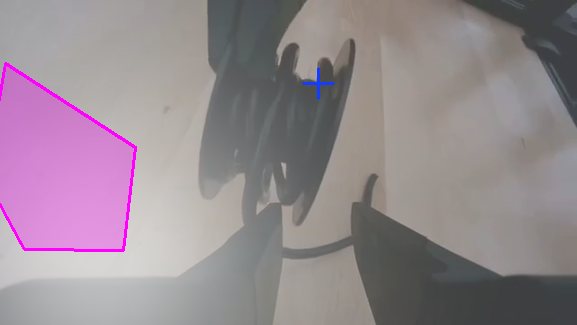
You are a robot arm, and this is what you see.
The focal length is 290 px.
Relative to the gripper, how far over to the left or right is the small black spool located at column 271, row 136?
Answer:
0.6 inches left
